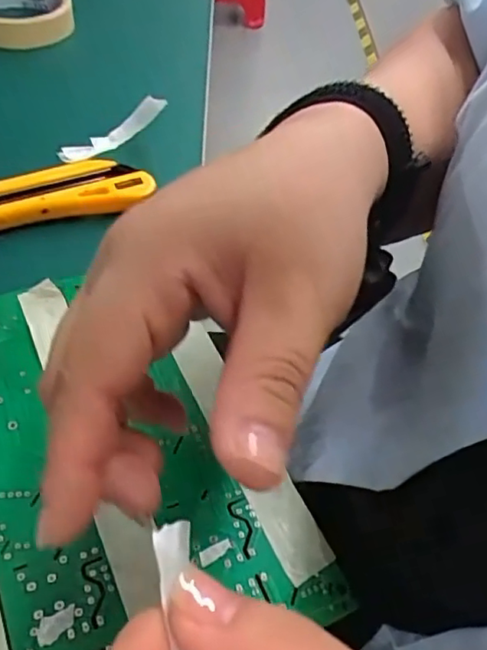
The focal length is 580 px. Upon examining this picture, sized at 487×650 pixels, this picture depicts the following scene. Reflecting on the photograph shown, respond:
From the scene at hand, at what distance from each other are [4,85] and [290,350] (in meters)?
0.52

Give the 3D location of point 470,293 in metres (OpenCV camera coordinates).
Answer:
(0.065, -0.009, 0.165)

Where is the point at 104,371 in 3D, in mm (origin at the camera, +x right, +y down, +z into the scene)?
(-34, 11, 141)

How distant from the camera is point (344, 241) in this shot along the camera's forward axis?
6.71 inches

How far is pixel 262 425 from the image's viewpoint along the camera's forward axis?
0.13 meters

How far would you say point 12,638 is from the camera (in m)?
0.19

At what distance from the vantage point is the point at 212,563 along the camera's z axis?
20.8cm

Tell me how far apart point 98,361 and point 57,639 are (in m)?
0.11

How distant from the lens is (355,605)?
0.20 m

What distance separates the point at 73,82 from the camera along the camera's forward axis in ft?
1.82

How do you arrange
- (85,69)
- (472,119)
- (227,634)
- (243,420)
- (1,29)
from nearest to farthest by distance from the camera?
1. (227,634)
2. (243,420)
3. (472,119)
4. (1,29)
5. (85,69)

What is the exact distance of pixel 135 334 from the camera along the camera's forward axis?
143 mm

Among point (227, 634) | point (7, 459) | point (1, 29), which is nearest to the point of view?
point (227, 634)

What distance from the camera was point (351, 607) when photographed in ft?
0.67

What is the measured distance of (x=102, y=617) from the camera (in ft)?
0.63

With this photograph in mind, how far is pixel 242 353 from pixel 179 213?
0.04m

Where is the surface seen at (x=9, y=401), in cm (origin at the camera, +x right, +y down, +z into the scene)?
(-10.0, 3.3, 24.4)

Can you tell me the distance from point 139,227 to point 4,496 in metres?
0.13

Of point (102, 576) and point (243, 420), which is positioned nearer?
point (243, 420)

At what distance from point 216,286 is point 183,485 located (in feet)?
0.35

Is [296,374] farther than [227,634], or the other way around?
[296,374]

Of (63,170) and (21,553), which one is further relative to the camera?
(63,170)
